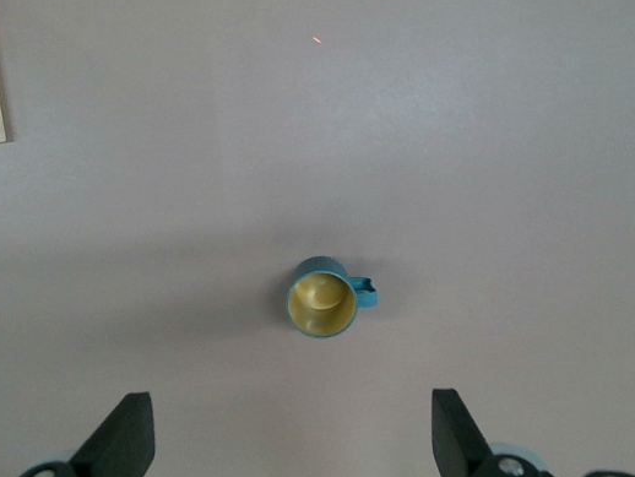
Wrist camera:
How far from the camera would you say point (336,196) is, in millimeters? roughly 622 mm
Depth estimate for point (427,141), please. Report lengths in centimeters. roughly 60.7 cm
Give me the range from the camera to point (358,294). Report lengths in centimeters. roughly 56.1 cm
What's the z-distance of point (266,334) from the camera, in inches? roughly 25.8 in
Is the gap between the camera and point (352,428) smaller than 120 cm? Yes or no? yes
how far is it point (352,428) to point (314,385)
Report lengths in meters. roughly 0.084 m
